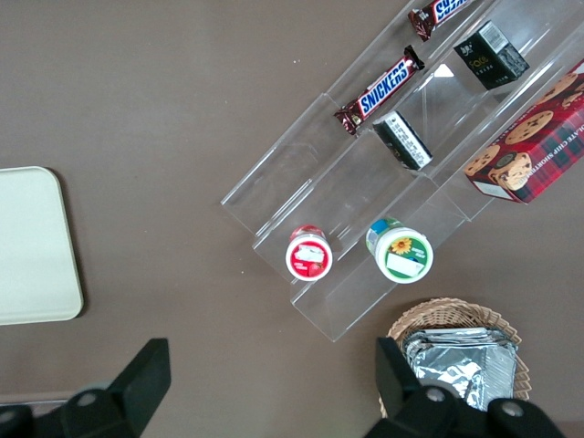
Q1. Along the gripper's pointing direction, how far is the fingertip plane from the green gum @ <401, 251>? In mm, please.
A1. 193 millimeters

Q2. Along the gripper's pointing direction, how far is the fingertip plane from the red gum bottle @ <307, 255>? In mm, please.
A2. 256 millimeters

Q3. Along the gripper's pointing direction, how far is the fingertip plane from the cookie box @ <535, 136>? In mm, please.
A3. 199 millimeters

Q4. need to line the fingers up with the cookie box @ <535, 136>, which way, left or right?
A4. right

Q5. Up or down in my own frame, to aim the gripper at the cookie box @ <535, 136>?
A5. up

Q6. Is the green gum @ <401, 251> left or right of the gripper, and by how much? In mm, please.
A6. right by 112 millimeters

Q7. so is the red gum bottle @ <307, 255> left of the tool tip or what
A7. nope

